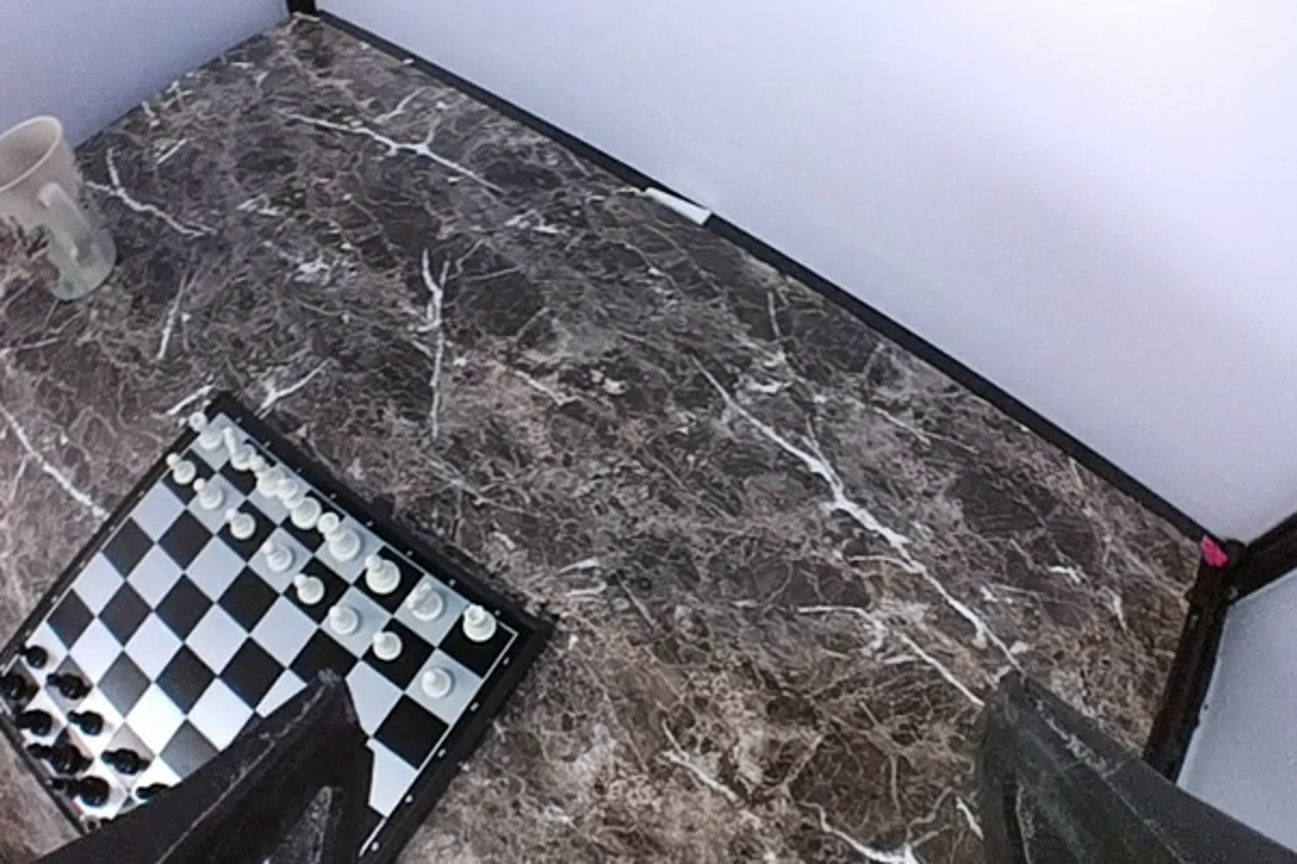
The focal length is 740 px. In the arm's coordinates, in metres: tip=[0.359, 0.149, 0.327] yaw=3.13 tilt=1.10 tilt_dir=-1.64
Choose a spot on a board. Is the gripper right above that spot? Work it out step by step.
Board: at (188, 632)
Spot straight below the gripper: (604, 806)
Error right in the picture ≈ -0.252 m
Error up in the picture ≈ 0.066 m
Picture right, in the arm's axes = (cos(yaw), sin(yaw)) = (cos(3.13), sin(3.13)) = (-1.000, 0.012)
Picture up, in the arm's axes = (-sin(yaw), cos(yaw)) = (-0.012, -1.000)
Move = error right * picture right + error up * picture up = -0.252 * (-1.000, 0.012) + 0.066 * (-0.012, -1.000) = (0.251, -0.069) m
Goal = tip + move = (0.359, 0.149) + (0.251, -0.069) = (0.610, 0.080) m
Distance to move = sqrt(0.251^2 + (-0.069)^2) = 0.260 m
Lined up (within 0.02 m)? 0.260 >= 0.02, so no
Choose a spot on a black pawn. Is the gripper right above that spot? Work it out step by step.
Black pawn: at (126, 761)
Spot straight below the gripper: (604, 806)
Error right in the picture ≈ -0.277 m
Error up in the picture ≈ -0.020 m (measured in the arm's xy plane; from this camera angle, the point appears above the landing spot)
Picture right, in the arm's axes = (cos(yaw), sin(yaw)) = (cos(3.13), sin(3.13)) = (-1.000, 0.012)
Picture up, in the arm's axes = (-sin(yaw), cos(yaw)) = (-0.012, -1.000)
Move = error right * picture right + error up * picture up = -0.277 * (-1.000, 0.012) + (-0.020) * (-0.012, -1.000) = (0.277, 0.017) m
Goal = tip + move = (0.359, 0.149) + (0.277, 0.017) = (0.636, 0.166) m
Distance to move = sqrt(0.277^2 + 0.017^2) = 0.278 m
Lined up (within 0.02 m)? 0.278 >= 0.02, so no
